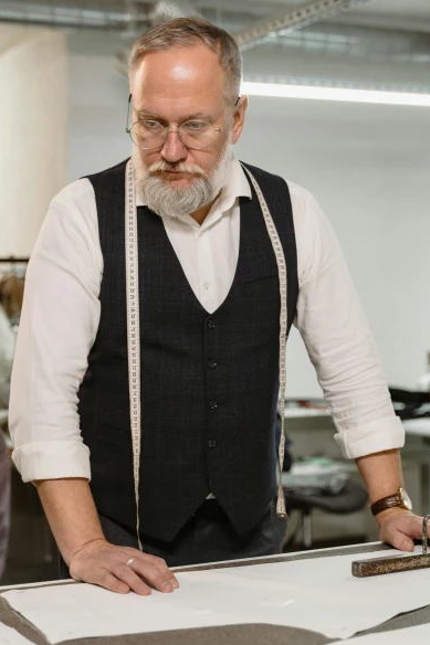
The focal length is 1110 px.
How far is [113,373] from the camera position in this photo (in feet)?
6.09

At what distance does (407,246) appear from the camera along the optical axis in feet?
24.2

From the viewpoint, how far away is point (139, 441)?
185 cm

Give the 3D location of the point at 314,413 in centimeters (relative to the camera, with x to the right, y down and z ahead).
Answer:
(54, 50, 604)

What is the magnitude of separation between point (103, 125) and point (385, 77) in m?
2.04

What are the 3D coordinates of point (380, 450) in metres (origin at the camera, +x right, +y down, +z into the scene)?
(0.28, 0.22, 1.89)

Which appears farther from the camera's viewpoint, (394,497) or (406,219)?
(406,219)

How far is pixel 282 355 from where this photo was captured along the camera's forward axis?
6.49 feet

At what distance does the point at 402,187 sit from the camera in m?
7.41

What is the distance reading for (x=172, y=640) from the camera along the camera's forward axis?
1.26m

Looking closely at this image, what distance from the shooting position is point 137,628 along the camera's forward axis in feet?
4.28

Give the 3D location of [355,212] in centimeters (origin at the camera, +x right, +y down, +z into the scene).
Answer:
(92, -72, 725)

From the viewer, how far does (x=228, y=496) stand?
6.15 feet

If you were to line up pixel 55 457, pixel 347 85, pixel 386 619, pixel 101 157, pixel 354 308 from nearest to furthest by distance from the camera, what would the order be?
pixel 386 619 → pixel 55 457 → pixel 354 308 → pixel 347 85 → pixel 101 157

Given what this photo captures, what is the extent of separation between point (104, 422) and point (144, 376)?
0.37ft

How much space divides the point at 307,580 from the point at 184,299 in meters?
0.53

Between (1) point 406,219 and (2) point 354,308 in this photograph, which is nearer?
(2) point 354,308

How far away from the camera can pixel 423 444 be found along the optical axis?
5.69 meters

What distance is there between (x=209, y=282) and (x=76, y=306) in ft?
0.82

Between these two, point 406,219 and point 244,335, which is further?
point 406,219

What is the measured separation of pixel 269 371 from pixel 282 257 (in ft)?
0.66

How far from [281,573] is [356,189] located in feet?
19.2

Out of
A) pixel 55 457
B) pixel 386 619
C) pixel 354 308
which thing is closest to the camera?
pixel 386 619
